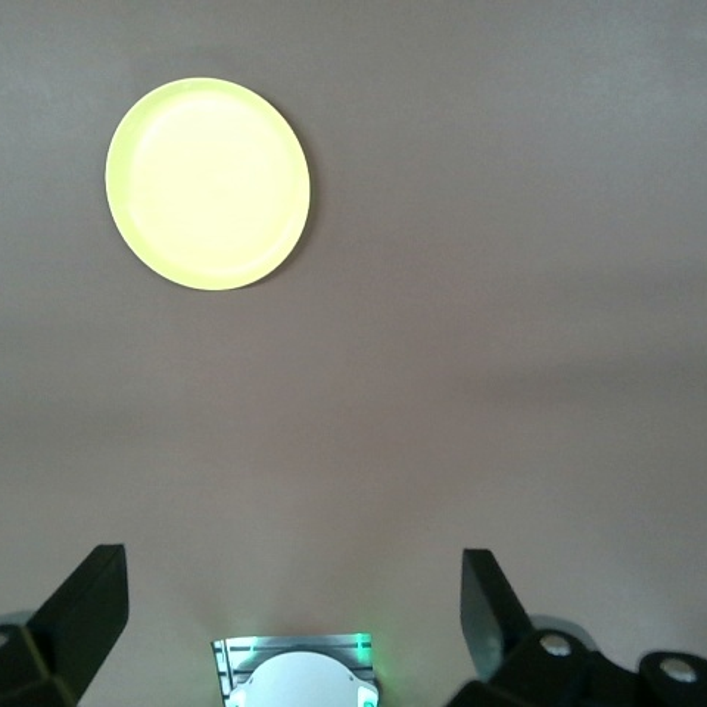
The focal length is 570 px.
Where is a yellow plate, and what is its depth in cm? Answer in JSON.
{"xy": [208, 190], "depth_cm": 52.8}
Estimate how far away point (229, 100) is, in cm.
50.0
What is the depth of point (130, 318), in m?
0.57
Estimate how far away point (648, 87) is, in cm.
49.6
